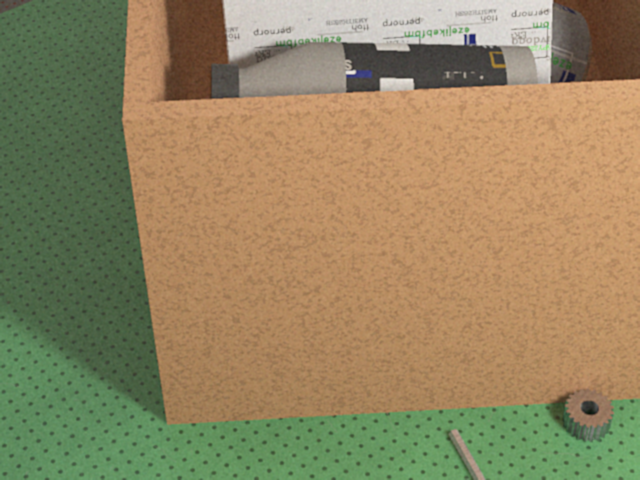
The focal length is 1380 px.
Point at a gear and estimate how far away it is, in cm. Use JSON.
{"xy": [588, 415], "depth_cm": 73.0}
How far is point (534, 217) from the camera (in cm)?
64.4
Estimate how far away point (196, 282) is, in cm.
66.2
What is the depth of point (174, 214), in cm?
62.7
